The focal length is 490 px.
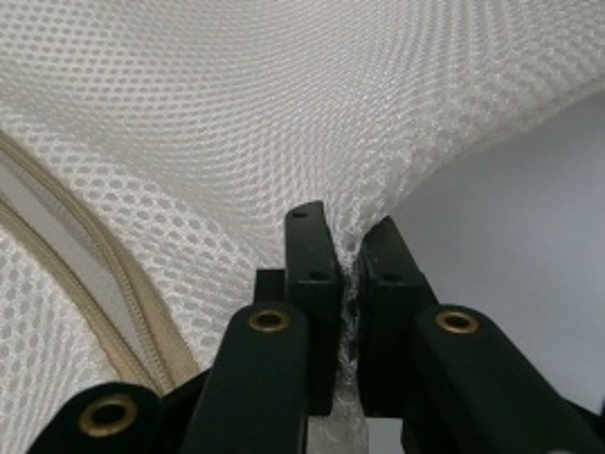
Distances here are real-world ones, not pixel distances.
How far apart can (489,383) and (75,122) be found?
0.165 meters

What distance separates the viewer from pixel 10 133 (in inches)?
6.48

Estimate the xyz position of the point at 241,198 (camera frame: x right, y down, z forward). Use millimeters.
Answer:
(-20, -9, 161)

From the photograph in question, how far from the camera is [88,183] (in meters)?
0.145

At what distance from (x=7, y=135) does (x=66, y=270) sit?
62 mm

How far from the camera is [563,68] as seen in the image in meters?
0.131

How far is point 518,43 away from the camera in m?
0.136

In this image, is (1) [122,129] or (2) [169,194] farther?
(1) [122,129]

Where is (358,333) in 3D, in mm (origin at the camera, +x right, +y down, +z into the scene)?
(10, 19, 87)

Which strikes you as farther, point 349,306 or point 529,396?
point 349,306

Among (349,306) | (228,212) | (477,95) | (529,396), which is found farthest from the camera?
(228,212)

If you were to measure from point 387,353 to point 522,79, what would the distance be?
0.277 ft

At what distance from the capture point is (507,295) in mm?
172

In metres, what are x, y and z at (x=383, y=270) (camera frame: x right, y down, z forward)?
(0.014, 0.007, 0.083)

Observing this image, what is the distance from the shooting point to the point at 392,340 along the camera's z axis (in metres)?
0.080

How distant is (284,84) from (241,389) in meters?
0.155

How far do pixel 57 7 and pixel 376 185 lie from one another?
0.167m

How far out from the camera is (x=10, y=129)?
166 millimetres

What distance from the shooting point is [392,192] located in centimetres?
10.4

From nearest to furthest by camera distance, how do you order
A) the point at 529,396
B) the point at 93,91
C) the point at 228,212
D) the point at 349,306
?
1. the point at 529,396
2. the point at 349,306
3. the point at 228,212
4. the point at 93,91

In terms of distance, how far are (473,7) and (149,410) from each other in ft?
0.540

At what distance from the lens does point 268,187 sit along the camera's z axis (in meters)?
0.163

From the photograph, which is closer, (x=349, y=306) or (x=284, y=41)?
(x=349, y=306)
